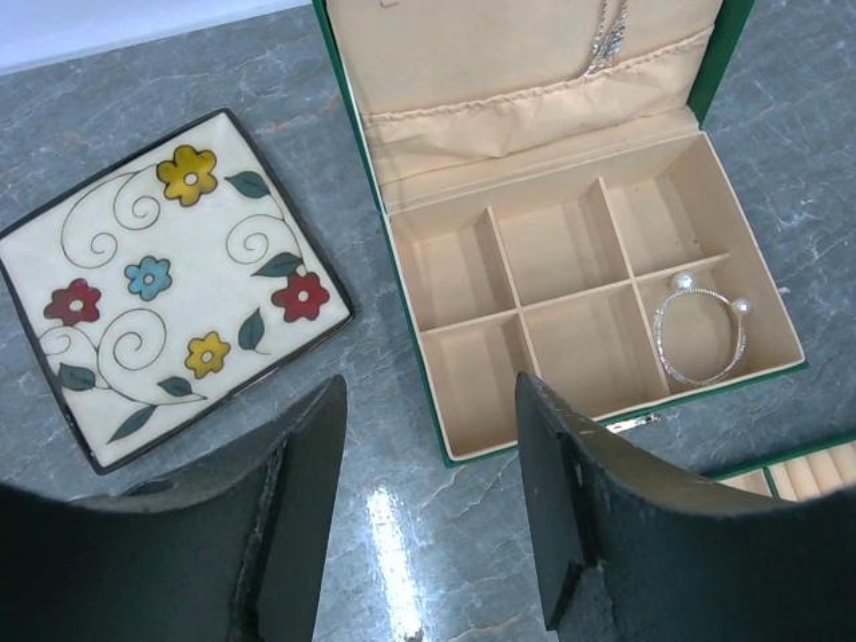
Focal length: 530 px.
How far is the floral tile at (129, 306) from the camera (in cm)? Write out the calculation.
Actual size ~ 21.4 cm
Endpoints: (40, 360), (293, 210)
Size in the image = sqrt((293 - 40)**2 + (360 - 210)**2) = 294 px
Depth = focal length * actual size / size in the image = 530 * 21.4 / 294 = 38.6 cm
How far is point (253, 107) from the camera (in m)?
0.440
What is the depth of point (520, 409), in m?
0.141
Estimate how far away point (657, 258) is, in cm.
38.9
